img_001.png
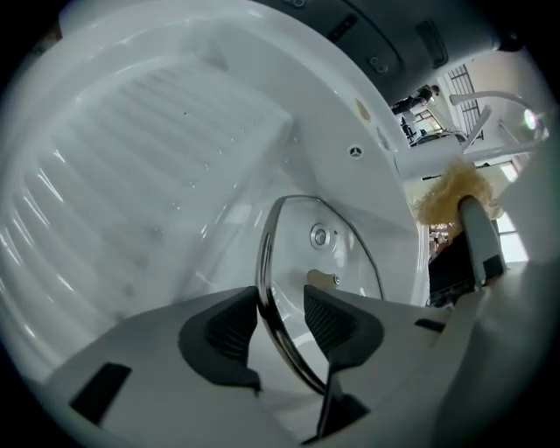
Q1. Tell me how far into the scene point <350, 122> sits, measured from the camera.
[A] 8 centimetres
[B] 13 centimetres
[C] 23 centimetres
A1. [B]

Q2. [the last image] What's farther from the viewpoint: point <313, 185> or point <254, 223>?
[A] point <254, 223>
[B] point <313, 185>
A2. [B]

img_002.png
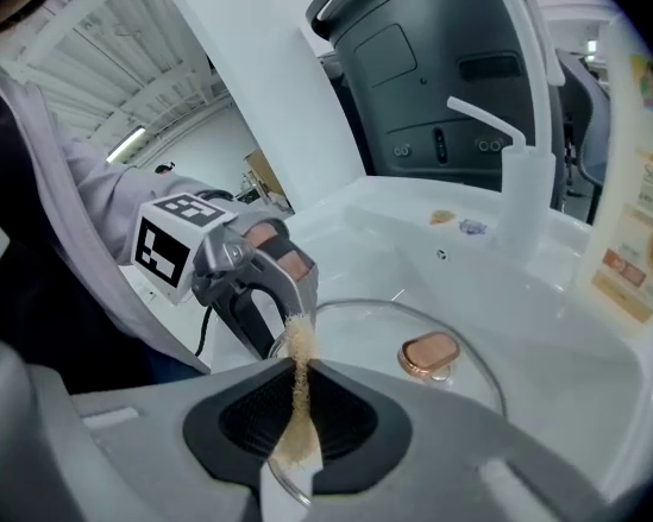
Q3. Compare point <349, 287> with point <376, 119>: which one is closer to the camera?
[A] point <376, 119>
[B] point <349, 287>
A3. [B]

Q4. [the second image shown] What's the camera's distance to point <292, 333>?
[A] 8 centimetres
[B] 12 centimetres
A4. [B]

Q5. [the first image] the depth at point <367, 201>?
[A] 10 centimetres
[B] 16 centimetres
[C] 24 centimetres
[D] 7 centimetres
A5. [C]

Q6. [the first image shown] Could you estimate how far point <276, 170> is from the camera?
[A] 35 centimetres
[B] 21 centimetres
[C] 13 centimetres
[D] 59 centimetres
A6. [B]

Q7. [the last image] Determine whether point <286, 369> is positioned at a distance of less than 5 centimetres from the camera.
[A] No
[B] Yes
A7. [A]

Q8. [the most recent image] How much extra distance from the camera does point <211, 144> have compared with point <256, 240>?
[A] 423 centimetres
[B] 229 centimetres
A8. [B]

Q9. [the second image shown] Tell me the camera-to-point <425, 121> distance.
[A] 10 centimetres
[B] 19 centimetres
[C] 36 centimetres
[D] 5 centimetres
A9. [C]

